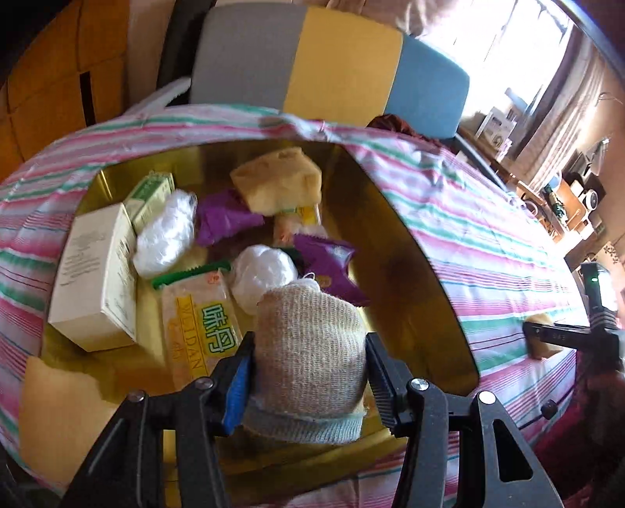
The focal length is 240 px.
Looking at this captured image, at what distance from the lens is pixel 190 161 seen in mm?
209

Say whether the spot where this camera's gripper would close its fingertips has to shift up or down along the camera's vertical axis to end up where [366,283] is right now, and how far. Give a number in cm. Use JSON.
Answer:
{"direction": "up", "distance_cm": 2.5}

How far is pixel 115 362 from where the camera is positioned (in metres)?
0.12

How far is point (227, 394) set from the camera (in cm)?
6.9

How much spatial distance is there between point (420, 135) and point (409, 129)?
0.160ft

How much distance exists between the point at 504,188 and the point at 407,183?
0.63m

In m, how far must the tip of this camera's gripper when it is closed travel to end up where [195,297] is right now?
0.08

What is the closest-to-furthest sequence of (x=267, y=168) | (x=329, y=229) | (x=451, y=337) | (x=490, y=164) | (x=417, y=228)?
(x=451, y=337) → (x=267, y=168) → (x=329, y=229) → (x=417, y=228) → (x=490, y=164)

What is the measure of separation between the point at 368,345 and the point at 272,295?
49 mm

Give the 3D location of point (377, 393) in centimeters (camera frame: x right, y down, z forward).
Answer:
(2.7, 4.9, 8.7)

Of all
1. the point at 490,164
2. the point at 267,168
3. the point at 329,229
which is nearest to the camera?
the point at 267,168

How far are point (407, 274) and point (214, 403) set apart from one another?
0.568 ft

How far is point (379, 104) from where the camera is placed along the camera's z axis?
734 mm

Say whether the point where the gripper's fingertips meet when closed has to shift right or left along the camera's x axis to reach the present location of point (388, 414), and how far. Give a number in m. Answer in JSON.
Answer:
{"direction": "right", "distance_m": 0.028}

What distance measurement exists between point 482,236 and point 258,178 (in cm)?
37.0

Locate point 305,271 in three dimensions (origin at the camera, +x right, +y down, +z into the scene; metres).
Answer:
(-0.004, -0.001, 0.183)

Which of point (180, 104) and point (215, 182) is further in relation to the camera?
point (180, 104)

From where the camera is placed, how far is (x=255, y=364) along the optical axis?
0.310 ft

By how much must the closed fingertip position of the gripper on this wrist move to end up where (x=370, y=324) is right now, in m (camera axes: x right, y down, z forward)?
(0.050, 0.007, 0.059)

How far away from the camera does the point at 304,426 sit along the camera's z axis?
80 millimetres

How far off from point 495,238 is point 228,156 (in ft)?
1.50

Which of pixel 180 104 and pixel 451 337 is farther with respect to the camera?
pixel 180 104

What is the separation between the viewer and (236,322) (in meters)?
0.14

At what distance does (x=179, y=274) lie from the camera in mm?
154

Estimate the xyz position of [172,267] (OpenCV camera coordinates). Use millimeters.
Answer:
(-114, -4, 176)

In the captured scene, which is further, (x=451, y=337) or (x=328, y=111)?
(x=328, y=111)

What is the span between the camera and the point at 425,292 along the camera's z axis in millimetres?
173
